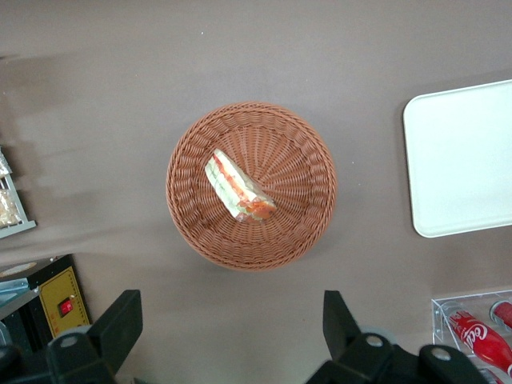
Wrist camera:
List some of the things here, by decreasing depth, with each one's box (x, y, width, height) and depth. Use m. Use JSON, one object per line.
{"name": "gray rack", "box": [0, 174, 36, 64], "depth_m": 0.574}
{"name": "wrapped sandwich", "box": [0, 189, 21, 39], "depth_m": 0.567}
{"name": "white rectangular tray", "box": [404, 80, 108, 158], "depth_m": 0.566}
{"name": "round wicker basket", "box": [166, 102, 171, 168], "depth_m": 0.564}
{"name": "wrapped sandwich", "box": [0, 151, 11, 27], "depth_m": 0.561}
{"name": "black yellow machine", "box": [0, 254, 90, 100], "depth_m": 0.518}
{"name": "red Coca-Cola bottle", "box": [442, 301, 70, 76], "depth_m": 0.510}
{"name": "wrapped sandwich", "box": [205, 149, 72, 73], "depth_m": 0.475}

